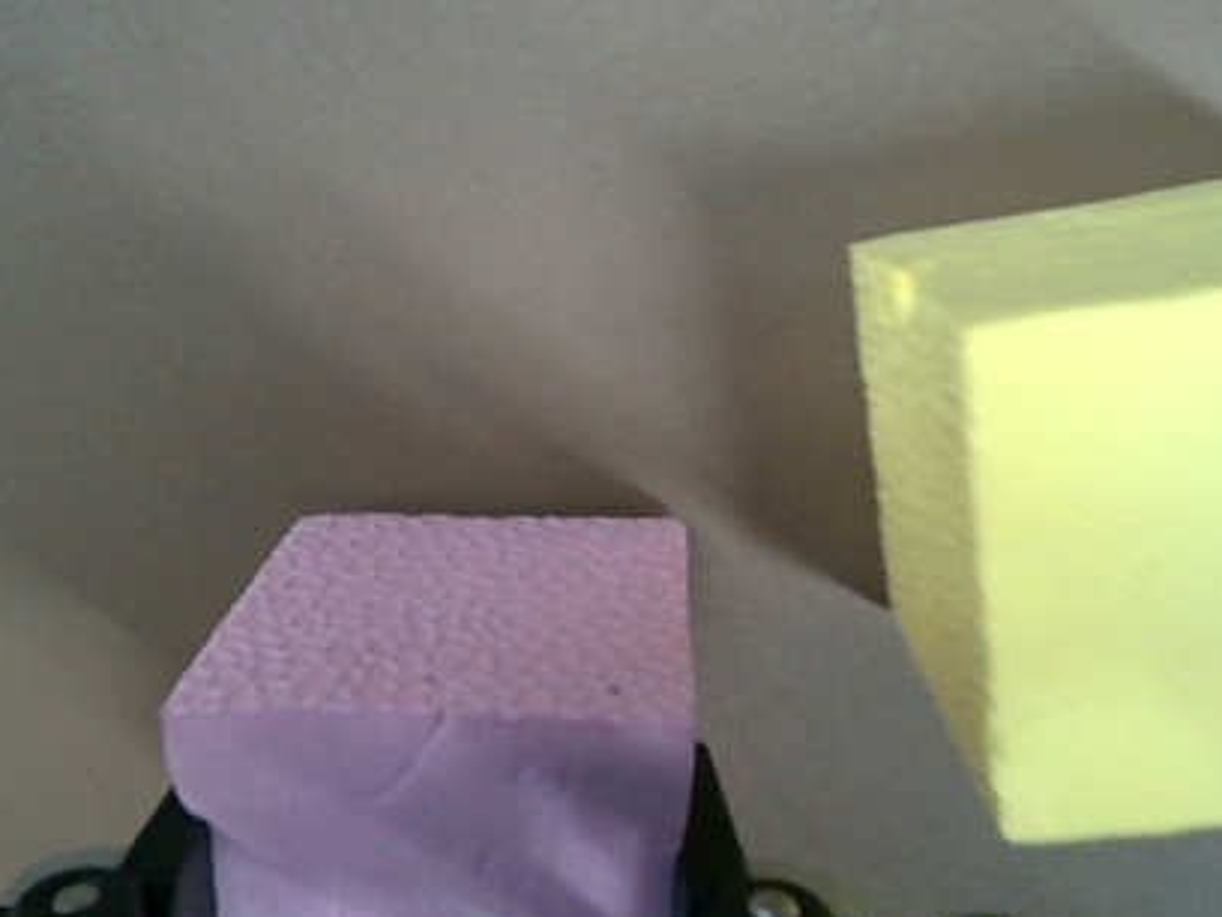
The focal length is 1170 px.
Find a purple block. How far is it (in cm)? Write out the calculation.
Position in the image: (429, 735)
Edge pixels: (190, 809), (684, 809)
Size in pixels = 684 - 190 = 494 px
Actual size ≈ 5.6 cm
Depth = focal length × actual size / size in pixels = 1170 × 5.6 / 494 = 13.3 cm
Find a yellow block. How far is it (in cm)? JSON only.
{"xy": [1172, 421], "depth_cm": 10.9}
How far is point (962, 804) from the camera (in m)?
0.188
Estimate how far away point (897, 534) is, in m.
0.163
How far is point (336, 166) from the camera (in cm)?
17.1
